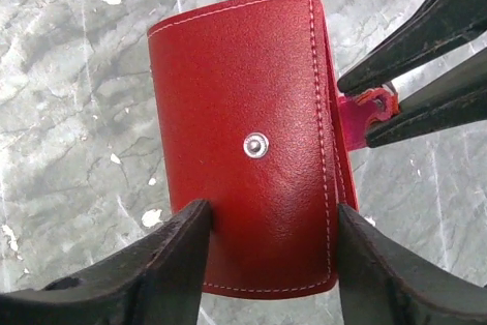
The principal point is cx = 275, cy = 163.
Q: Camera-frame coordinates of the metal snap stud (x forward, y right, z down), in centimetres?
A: (13.3, -0.7, -0.6)
